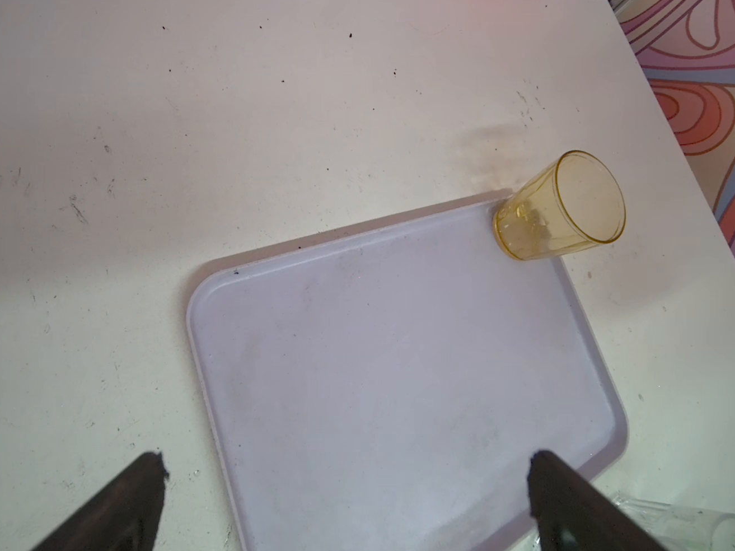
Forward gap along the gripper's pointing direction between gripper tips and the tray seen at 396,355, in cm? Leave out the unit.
19.6
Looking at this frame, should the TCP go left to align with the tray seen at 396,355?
No
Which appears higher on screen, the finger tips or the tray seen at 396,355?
The tray seen at 396,355
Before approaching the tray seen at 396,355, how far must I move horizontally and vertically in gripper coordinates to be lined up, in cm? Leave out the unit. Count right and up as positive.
4.8, -12.7
